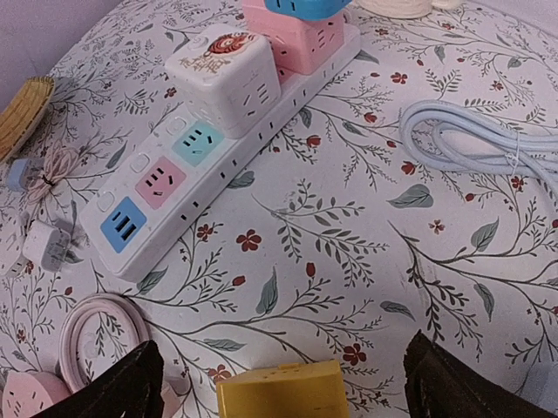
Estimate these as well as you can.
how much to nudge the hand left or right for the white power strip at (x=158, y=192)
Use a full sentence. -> In the left-right direction, the white power strip at (x=158, y=192) is displaced from the claw by 8.9 centimeters left.
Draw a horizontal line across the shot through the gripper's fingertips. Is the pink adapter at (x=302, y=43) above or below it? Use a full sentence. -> In the shot, the pink adapter at (x=302, y=43) is above the gripper's fingertips.
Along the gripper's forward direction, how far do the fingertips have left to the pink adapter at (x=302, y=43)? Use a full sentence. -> Counting only the direction the gripper points, the pink adapter at (x=302, y=43) is ahead of the jaw tips by 16.3 centimeters.
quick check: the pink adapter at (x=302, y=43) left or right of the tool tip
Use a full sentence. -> In the photo, the pink adapter at (x=302, y=43) is found to the right of the gripper.
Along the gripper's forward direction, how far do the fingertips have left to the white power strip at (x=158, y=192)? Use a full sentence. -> Along the tool axis, the white power strip at (x=158, y=192) sits beyond the tool tip by 12.6 centimeters.
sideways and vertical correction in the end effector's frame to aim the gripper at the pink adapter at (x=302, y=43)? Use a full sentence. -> In gripper coordinates, pointing the fingers straight at the pink adapter at (x=302, y=43) calls for a shift of 1.6 centimeters right and 11.2 centimeters up.
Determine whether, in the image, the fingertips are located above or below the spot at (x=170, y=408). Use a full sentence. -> In the image, the fingertips are above the spot at (x=170, y=408).
